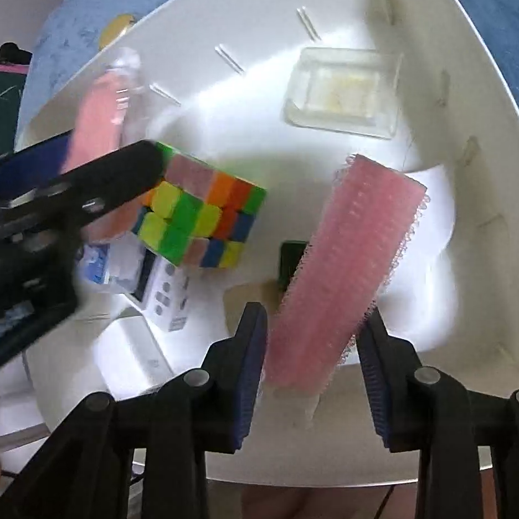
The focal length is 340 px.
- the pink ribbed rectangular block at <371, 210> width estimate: 1.0 inches
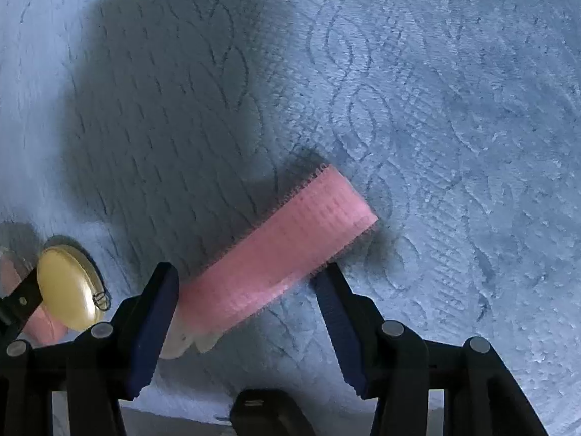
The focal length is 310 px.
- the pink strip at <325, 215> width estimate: 1.0 inches
